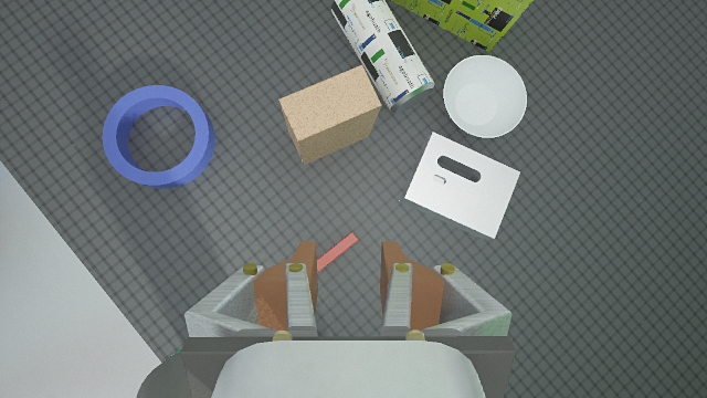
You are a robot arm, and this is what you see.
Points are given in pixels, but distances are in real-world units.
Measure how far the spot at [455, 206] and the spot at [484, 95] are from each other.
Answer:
135 millimetres
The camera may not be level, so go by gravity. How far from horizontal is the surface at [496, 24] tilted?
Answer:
90°
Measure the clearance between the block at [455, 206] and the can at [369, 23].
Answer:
38 millimetres
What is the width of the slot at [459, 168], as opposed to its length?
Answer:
13 millimetres
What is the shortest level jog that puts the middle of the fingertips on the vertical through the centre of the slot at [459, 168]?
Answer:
155 millimetres
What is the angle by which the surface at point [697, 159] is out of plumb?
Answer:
90°
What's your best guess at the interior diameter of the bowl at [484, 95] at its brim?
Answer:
88 millimetres
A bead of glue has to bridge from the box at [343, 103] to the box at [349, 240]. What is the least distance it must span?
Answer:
86 millimetres
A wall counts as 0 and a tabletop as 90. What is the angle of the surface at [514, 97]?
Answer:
38°
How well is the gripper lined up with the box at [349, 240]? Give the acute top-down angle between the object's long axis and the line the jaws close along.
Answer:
39°
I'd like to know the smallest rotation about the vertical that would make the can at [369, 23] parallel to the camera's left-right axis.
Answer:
60°
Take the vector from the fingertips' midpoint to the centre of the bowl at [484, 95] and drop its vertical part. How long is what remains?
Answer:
227 millimetres
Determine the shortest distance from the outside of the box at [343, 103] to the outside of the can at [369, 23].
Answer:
25 millimetres
